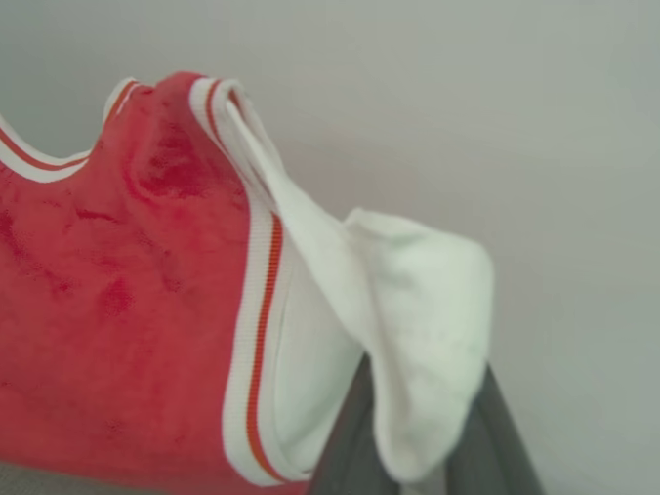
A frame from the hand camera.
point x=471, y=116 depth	24.7 cm
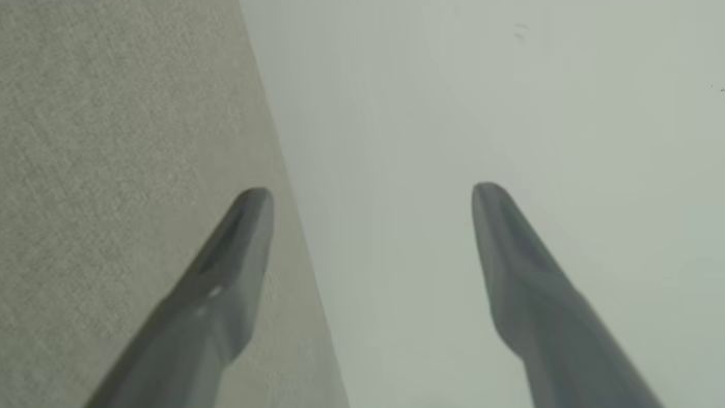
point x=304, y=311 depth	46.6 cm
